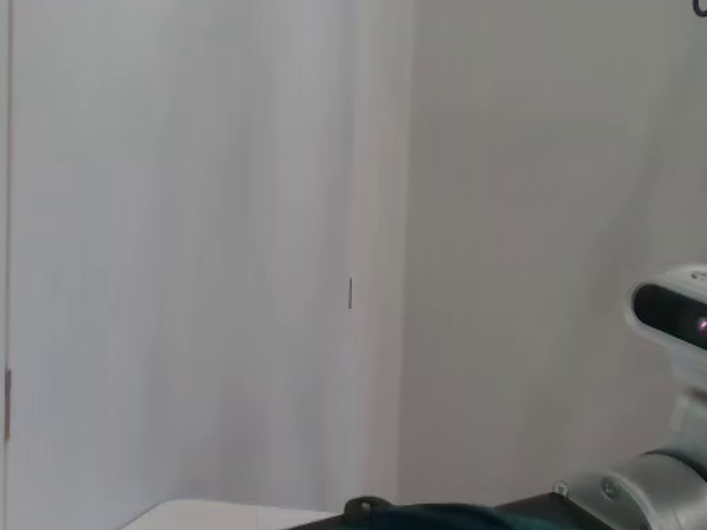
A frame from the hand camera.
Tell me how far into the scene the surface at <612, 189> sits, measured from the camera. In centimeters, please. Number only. 150.5
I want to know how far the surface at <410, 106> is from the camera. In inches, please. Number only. 60.8
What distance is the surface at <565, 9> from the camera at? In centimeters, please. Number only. 150.0
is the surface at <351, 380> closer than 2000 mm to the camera yes
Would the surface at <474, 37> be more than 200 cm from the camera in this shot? no
